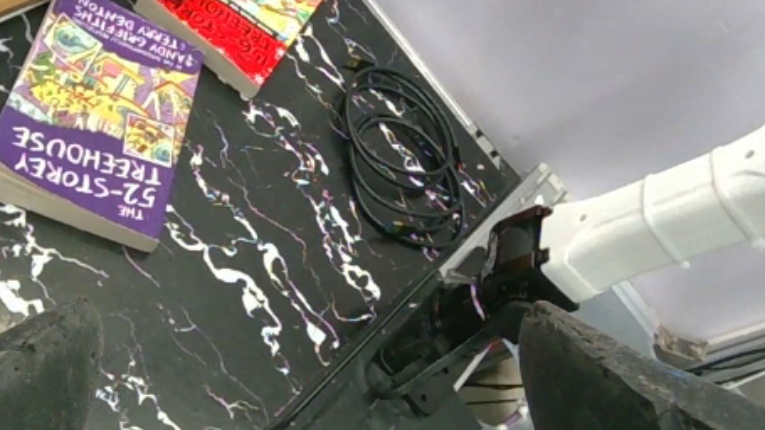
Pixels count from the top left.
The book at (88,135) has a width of 12.7 centimeters.
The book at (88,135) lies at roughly 53.1 centimeters from the camera.
